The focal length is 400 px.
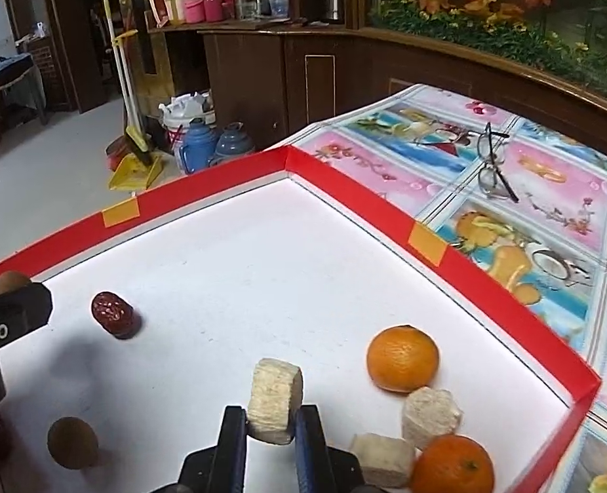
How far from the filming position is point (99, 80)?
305.1 centimetres

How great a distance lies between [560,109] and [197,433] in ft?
3.76

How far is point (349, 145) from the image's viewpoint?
14.07 inches

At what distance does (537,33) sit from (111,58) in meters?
3.48

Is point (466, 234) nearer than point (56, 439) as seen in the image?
No

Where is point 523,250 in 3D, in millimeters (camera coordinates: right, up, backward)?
(158, 3, -260)

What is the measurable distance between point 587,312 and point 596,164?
229 mm

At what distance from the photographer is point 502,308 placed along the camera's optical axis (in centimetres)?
18.7

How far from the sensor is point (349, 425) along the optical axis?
154 mm

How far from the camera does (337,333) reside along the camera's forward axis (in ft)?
0.63

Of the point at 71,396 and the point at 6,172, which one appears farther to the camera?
the point at 6,172

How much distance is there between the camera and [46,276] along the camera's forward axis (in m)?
0.21

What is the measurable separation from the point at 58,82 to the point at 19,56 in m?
0.47

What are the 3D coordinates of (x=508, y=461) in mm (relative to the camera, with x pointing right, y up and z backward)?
(92, -87, -140)

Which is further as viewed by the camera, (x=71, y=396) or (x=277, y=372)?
(x=71, y=396)

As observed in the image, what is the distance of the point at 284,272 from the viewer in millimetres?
224

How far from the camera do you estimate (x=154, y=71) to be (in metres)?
1.85
